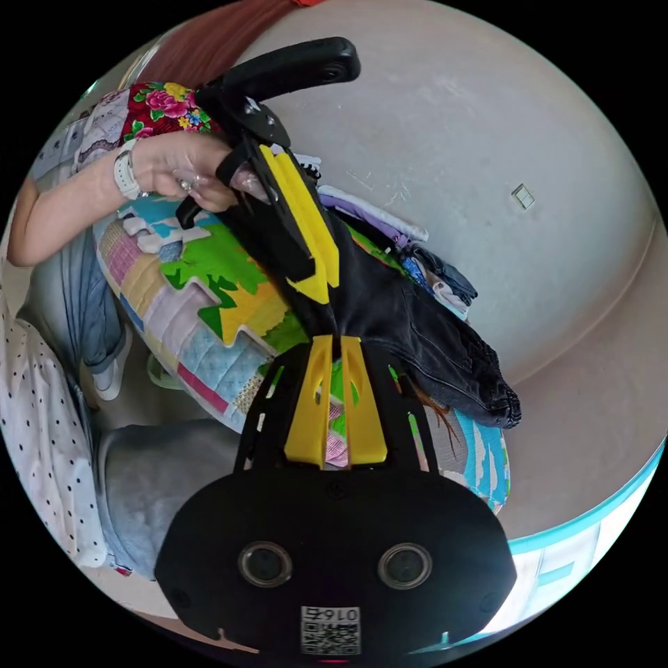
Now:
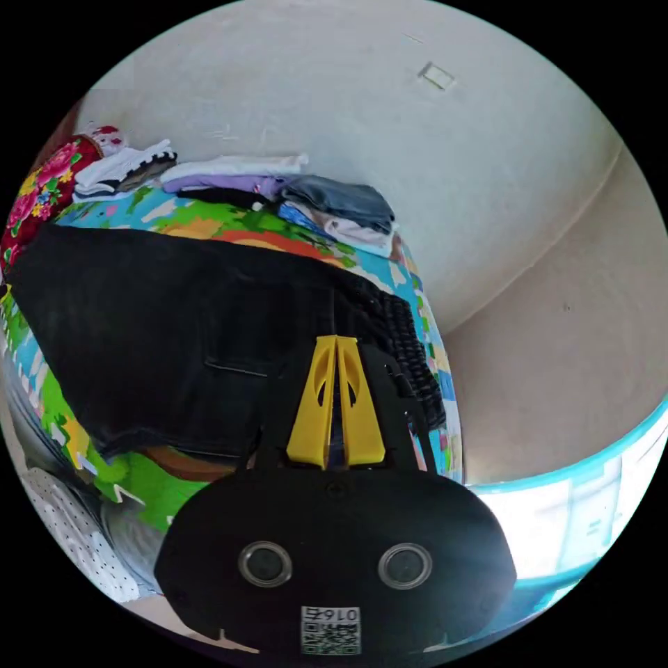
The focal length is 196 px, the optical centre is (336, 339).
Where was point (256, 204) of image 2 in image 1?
[388, 249]
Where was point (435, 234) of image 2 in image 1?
[487, 317]
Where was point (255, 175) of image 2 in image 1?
[395, 228]
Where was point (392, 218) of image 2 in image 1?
[475, 295]
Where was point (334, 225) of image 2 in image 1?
[439, 286]
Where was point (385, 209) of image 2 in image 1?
[471, 287]
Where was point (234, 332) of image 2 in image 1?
[420, 320]
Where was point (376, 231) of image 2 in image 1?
[461, 300]
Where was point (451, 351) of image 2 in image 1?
hidden
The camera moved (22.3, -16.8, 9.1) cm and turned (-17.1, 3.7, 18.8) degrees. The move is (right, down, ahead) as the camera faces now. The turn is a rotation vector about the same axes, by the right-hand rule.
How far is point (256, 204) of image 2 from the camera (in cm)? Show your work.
Same point in image 1: (388, 249)
Lens distortion: too large to triangulate
Estimated depth: about 43.3 cm
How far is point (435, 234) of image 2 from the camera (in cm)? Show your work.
Same point in image 1: (487, 317)
Lens distortion: too large to triangulate
Estimated depth: about 77.2 cm
